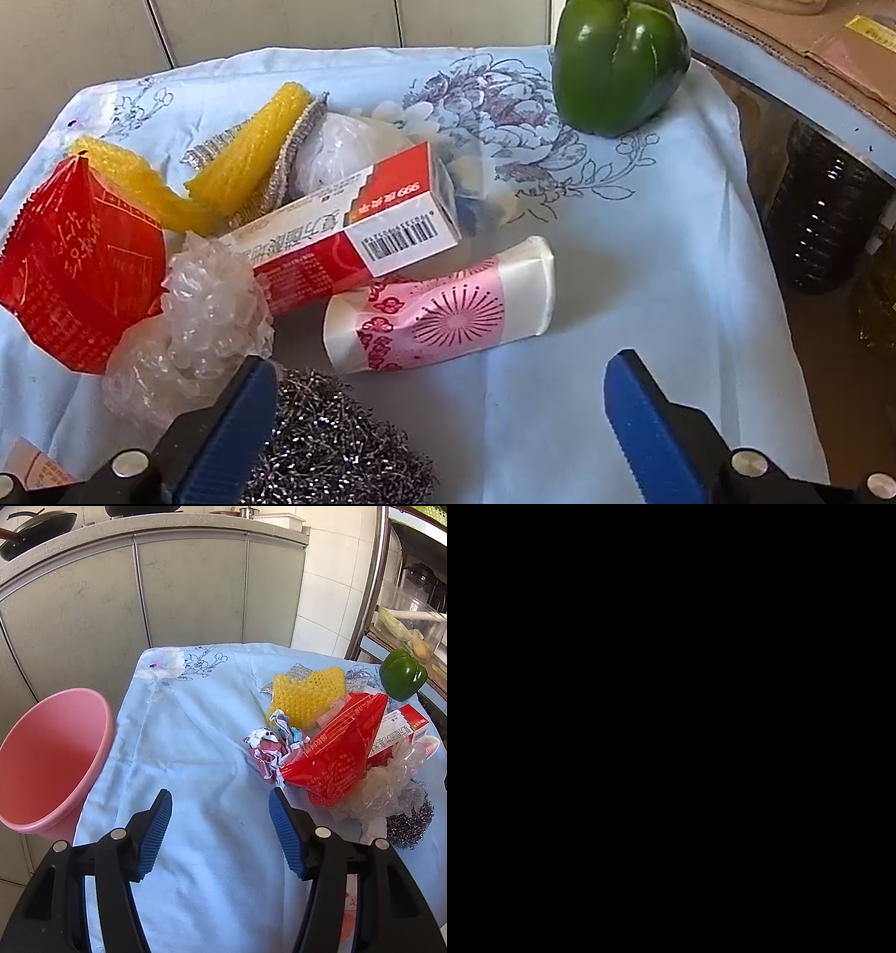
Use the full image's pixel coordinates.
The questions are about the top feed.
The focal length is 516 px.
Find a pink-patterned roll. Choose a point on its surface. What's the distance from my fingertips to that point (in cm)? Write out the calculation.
Where the fingertips would meet: pixel (446, 364), depth ≈ 12.9 cm
Pink-patterned roll: pixel (439, 315), depth ≈ 17.2 cm
Forward = object depth - fingertip depth = 17.2 - 12.9 = 4.3 cm
Right of the fingertips ≈ -0.2 cm
Down from the fingertips ≈ -0.5 cm
Distance = sqrt(forward^2 + right^2 + down^2) = sqrt(4.3^2 + (-0.2)^2 + (-0.5)^2) = 4.3 cm
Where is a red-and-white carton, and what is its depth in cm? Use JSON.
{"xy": [355, 231], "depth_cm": 17.6}
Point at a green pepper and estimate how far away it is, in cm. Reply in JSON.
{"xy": [618, 57], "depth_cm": 23.9}
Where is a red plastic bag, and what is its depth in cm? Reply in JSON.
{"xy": [81, 274], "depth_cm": 15.9}
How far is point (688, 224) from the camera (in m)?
0.238
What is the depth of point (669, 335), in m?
0.199
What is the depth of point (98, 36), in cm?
58.4
